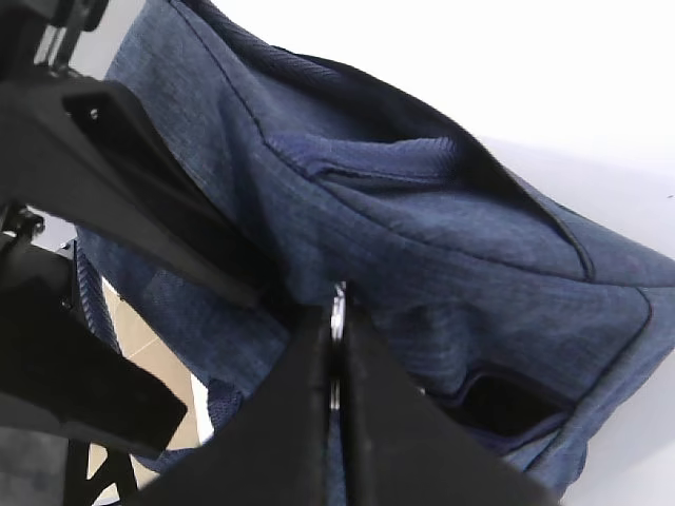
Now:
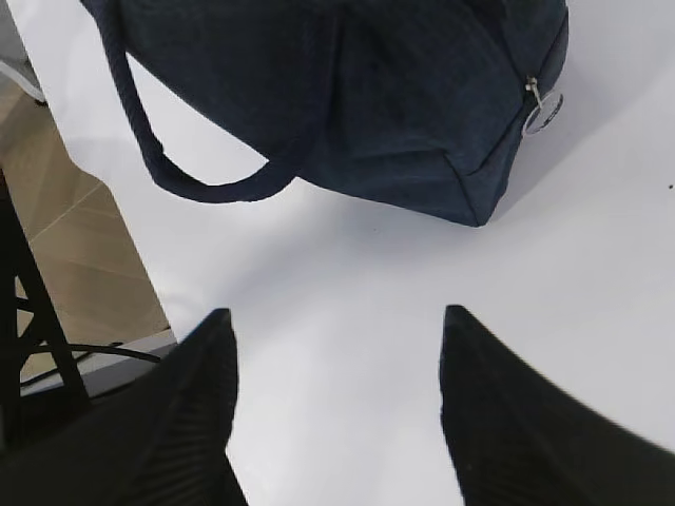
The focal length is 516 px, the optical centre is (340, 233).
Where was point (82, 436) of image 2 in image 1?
on the gripper
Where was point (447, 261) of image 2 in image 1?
out of view
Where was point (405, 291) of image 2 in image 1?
out of view
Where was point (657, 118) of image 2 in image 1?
out of view
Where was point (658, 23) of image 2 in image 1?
out of view
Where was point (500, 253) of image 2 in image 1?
out of view
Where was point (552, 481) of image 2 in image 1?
on the gripper
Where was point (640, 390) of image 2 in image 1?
out of view
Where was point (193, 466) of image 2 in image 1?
on the gripper
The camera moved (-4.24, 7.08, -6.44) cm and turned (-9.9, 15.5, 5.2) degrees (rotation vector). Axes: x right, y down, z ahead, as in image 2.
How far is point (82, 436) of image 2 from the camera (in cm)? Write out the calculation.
Same point in image 1: it moves with the camera, so can't triangulate
Depth by eye ≈ 7.0 cm
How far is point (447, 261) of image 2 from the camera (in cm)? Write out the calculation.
Same point in image 1: out of view, so can't triangulate
Depth by eye ≈ 34.6 cm
